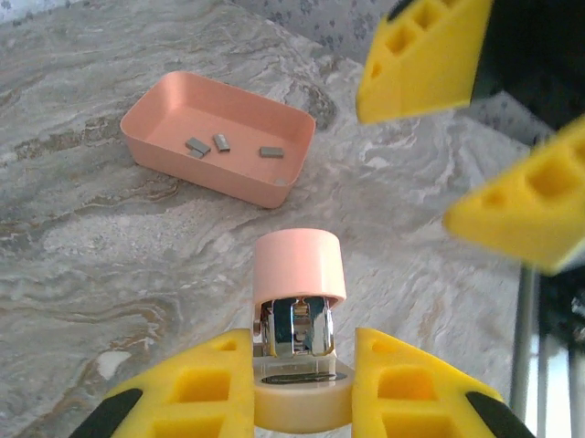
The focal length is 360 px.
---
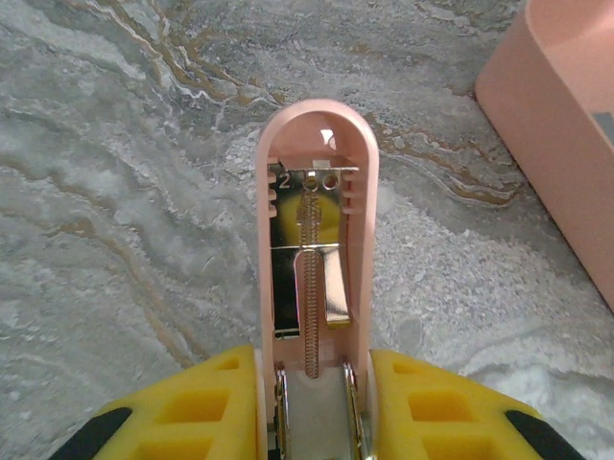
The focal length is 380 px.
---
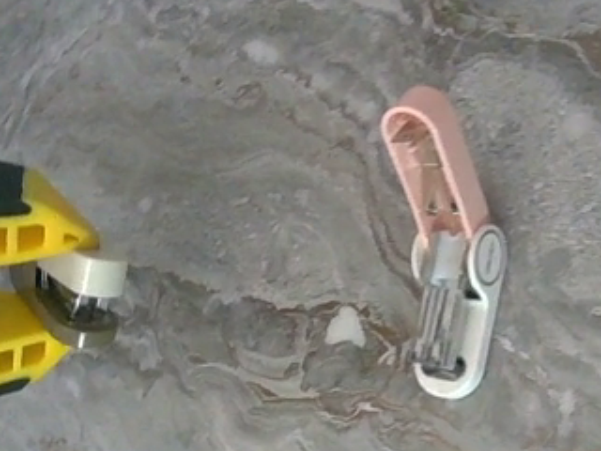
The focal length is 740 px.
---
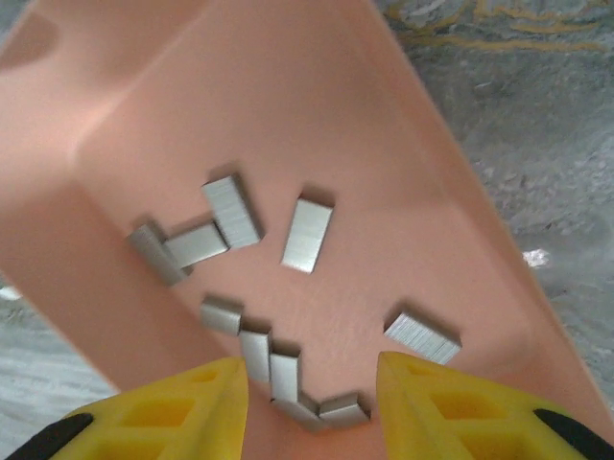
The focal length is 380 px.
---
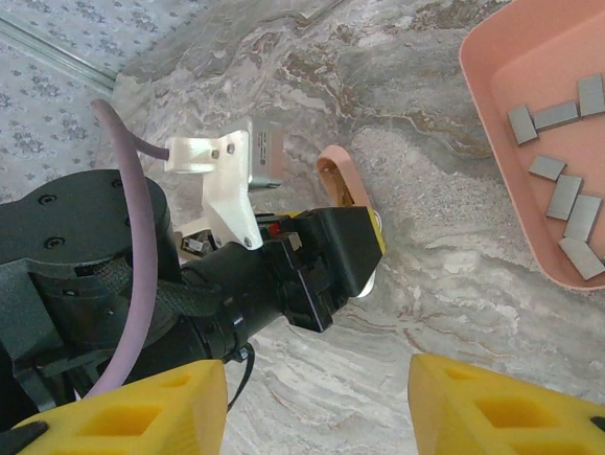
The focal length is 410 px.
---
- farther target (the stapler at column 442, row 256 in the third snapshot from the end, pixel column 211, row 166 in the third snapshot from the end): pixel column 211, row 166 in the third snapshot from the end
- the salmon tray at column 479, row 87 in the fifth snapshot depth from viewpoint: 26.7 centimetres
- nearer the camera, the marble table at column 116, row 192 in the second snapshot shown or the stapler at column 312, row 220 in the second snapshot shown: the stapler
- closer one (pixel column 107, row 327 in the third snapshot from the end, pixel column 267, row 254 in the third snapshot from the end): pixel column 107, row 327 in the third snapshot from the end
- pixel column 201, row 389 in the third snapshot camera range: 36.8 centimetres
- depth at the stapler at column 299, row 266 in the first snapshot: 7.8 centimetres
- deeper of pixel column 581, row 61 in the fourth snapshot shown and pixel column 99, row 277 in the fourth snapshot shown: pixel column 99, row 277 in the fourth snapshot shown
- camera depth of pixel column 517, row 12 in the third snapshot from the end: 31.4 centimetres
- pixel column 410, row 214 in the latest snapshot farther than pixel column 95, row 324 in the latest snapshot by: 14.7 centimetres
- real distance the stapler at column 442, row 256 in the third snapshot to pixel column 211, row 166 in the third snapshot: 18.2 centimetres
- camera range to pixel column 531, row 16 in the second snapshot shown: 15.5 centimetres
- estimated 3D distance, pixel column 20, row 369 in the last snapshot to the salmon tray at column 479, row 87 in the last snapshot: 29.0 centimetres
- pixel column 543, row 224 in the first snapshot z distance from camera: 9.5 centimetres
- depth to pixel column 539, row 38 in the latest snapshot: 26.7 centimetres
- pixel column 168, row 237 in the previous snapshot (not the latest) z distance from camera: 15.2 centimetres
